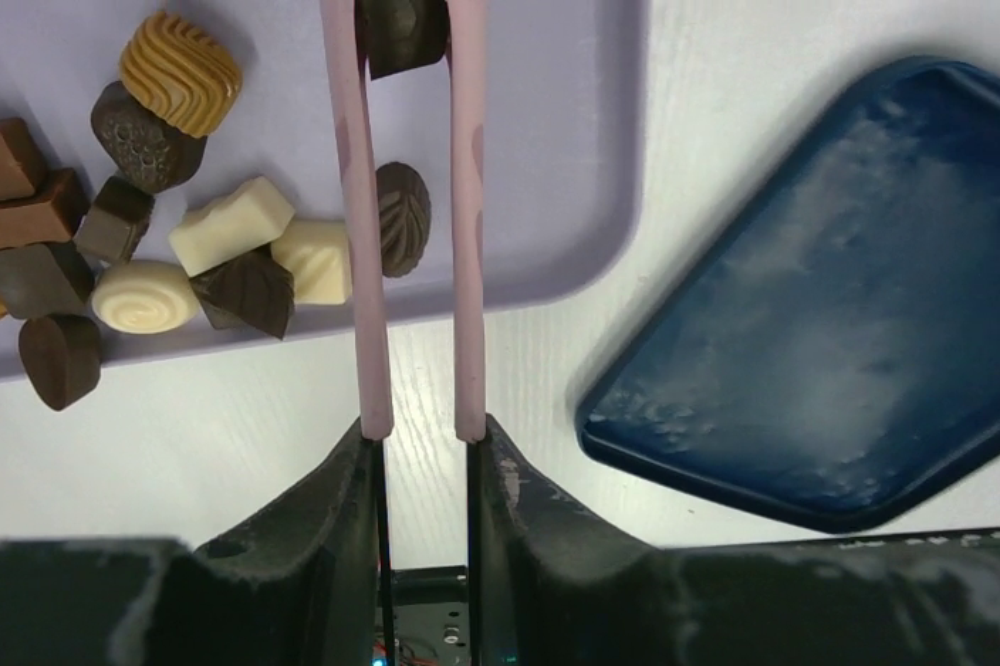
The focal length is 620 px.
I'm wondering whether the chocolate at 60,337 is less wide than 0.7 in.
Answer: Nope.
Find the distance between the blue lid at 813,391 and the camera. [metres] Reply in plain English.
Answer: The blue lid at 813,391 sits 0.261 m from the camera.
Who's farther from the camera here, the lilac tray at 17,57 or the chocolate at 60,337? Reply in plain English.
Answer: Between the lilac tray at 17,57 and the chocolate at 60,337, the greater distance from the camera belongs to the chocolate.
